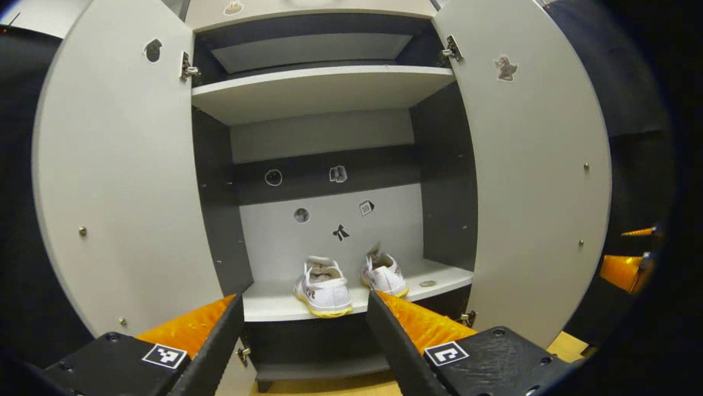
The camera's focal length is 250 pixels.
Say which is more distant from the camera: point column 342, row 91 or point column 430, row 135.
Point column 430, row 135 is deeper.
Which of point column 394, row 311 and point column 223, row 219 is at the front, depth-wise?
Point column 394, row 311, I think.
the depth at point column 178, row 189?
I'd say 244 millimeters.
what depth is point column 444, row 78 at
Maybe 380 millimeters.
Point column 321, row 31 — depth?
Roughly 378 millimeters.
